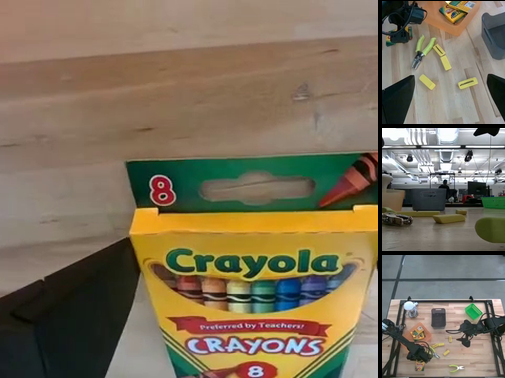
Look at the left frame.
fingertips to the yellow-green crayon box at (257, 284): 1.1 centimeters
